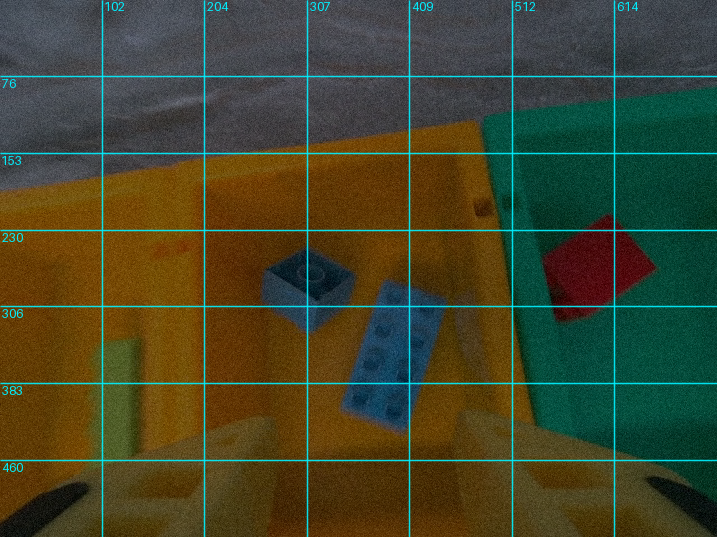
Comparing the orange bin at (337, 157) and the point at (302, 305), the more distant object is the point at (302, 305).
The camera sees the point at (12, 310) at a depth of 22 cm.
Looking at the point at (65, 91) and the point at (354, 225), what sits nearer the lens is the point at (354, 225).
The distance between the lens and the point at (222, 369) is 17 cm.
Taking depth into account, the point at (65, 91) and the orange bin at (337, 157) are 23 cm apart.
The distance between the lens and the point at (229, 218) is 19 cm.
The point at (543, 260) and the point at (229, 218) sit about 14 cm from each other.
